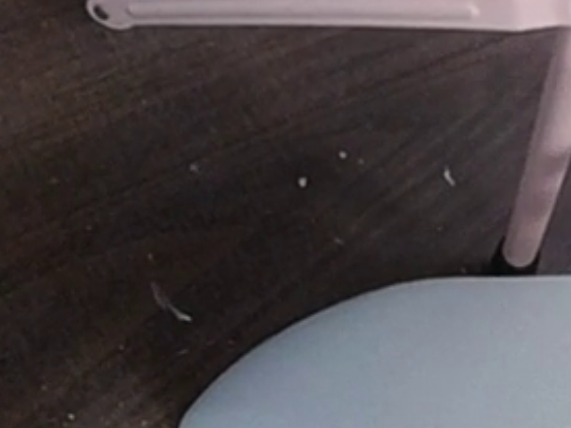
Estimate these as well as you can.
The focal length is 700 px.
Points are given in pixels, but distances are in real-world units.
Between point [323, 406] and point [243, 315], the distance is 7 centimeters.
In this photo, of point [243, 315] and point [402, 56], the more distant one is point [402, 56].
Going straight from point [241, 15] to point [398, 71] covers 12 centimeters.
